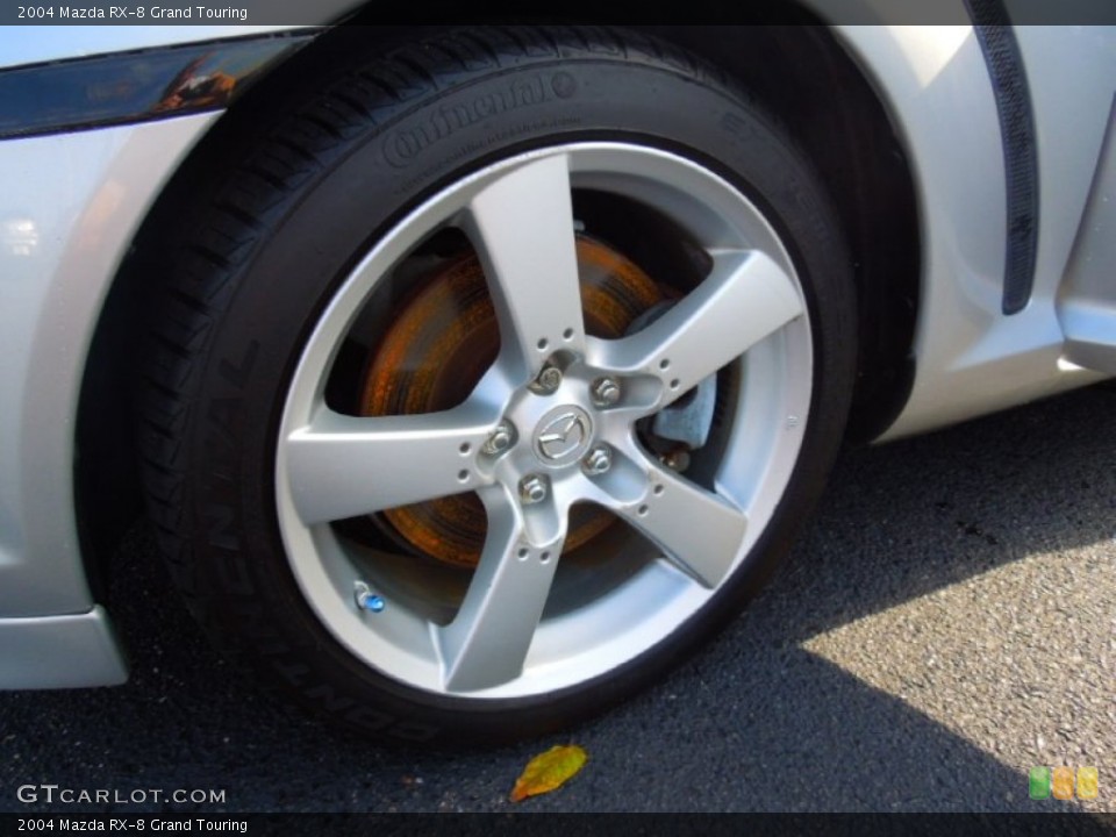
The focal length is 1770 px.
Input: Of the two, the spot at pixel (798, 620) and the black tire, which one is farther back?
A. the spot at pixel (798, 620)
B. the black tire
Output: A
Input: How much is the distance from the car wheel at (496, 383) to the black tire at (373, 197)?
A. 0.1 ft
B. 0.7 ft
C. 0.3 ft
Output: B
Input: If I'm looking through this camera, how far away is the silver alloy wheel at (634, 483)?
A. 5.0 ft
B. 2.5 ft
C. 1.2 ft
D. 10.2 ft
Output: A
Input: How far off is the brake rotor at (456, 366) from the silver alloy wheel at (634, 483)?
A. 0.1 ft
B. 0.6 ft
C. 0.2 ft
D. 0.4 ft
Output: B
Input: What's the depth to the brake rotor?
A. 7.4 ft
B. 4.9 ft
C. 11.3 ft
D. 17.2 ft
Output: B
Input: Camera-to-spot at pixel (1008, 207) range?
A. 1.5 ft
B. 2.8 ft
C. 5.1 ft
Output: C
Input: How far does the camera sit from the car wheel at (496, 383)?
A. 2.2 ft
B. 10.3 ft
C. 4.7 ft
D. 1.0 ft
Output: C
